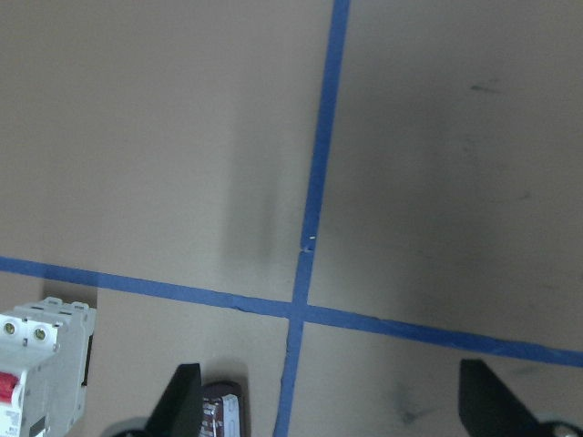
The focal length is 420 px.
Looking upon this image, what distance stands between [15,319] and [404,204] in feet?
0.770

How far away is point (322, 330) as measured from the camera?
27.2cm

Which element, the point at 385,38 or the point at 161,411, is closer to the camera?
the point at 161,411

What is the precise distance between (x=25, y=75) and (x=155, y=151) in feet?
0.326

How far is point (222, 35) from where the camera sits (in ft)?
0.869

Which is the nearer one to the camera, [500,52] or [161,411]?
[161,411]

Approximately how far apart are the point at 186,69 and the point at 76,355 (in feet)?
0.636

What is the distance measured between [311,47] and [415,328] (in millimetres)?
188

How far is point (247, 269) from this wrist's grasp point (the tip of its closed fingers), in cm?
12.3

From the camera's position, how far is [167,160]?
272mm

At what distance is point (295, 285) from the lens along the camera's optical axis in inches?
10.68

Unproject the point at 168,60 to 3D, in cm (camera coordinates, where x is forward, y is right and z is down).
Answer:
(26.8, -8.0, -10.0)

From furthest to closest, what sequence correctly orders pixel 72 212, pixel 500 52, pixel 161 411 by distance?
pixel 72 212, pixel 500 52, pixel 161 411

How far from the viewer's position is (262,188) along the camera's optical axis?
269mm

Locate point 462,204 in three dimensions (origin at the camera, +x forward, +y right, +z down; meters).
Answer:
(0.262, 0.104, -0.008)

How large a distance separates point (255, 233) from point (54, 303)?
0.439ft

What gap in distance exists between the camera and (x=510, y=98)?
258 mm

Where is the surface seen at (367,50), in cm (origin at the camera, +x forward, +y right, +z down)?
(26.1, 4.5, -10.4)

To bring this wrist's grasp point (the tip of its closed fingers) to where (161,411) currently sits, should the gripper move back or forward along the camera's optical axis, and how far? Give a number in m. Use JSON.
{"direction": "back", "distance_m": 0.046}

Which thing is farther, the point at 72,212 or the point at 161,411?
the point at 72,212

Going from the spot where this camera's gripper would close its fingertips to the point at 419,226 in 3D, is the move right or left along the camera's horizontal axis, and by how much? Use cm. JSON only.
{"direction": "right", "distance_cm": 6.6}

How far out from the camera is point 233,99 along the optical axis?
0.876ft

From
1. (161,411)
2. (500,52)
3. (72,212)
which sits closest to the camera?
(161,411)

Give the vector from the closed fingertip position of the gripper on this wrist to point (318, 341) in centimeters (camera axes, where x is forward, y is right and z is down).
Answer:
(11.2, 0.3, 2.2)

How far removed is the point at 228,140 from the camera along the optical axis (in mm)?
269

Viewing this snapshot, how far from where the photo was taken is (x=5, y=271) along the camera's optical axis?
28.3 centimetres

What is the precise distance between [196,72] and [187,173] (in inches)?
2.53
